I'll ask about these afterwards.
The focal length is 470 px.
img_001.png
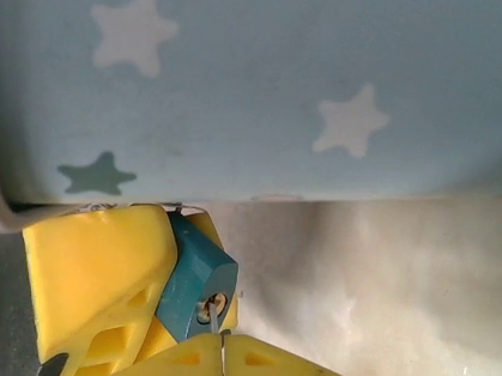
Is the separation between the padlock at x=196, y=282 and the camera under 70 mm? no
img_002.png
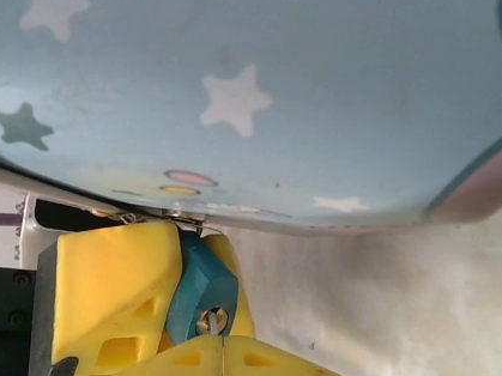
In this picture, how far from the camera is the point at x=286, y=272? Maybe 285 mm.
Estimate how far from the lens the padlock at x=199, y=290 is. 107 mm or so.
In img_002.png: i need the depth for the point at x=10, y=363 149 mm or so.
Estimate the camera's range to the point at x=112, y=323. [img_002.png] 108 mm.
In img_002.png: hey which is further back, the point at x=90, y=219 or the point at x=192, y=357 the point at x=90, y=219
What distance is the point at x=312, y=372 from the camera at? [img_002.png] Its depth is about 75 mm.
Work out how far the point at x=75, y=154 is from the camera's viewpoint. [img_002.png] About 69 mm.
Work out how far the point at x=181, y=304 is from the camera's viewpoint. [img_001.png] I'd say 110 mm.
